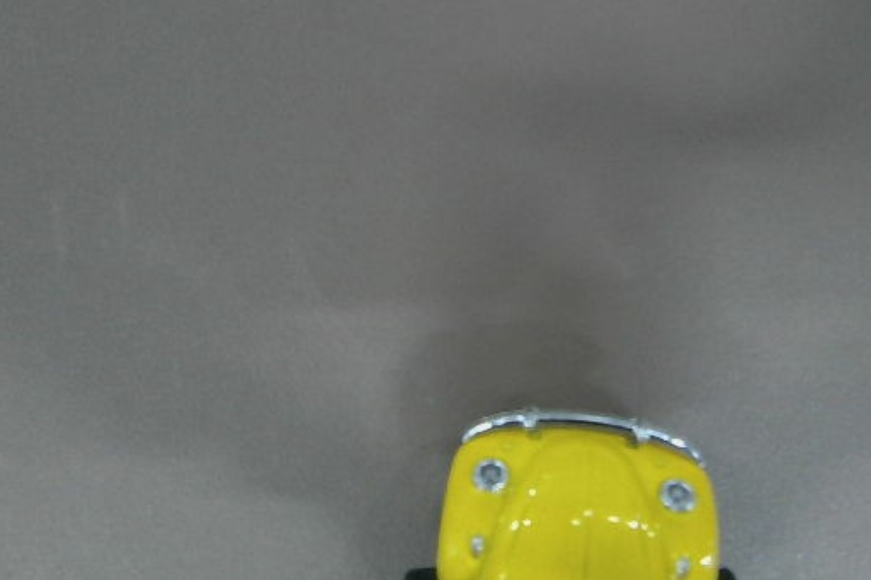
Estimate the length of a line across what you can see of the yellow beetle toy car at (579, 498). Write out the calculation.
Real size ≈ 4.5 cm
Edges: (444, 498), (713, 498)
Size in pixels = 713 − 444 = 269 px
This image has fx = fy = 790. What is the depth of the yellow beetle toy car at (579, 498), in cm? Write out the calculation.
Depth = focal length × real size / size in pixels = 790 × 4.5 / 269 = 13.2 cm
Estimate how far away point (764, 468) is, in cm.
16.1
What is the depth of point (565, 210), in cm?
15.4
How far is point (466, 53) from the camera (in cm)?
15.1
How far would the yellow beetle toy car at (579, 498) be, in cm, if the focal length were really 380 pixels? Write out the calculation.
Depth = focal length × real size / size in pixels = 380 × 4.5 / 269 = 6.4 cm
